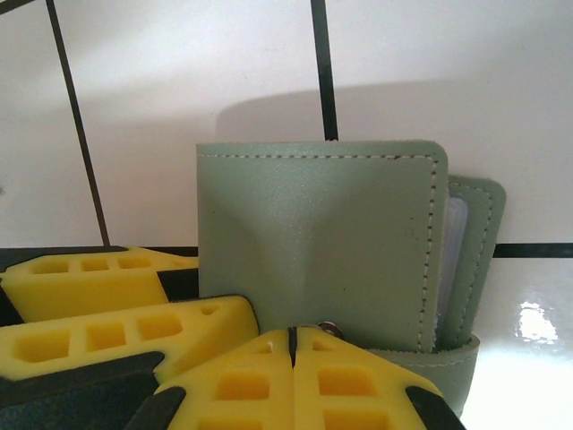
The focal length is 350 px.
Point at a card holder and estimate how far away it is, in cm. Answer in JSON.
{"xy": [325, 232], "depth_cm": 8.9}
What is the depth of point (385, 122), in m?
0.095
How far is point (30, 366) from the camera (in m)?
0.067
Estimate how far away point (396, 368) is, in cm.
6.9
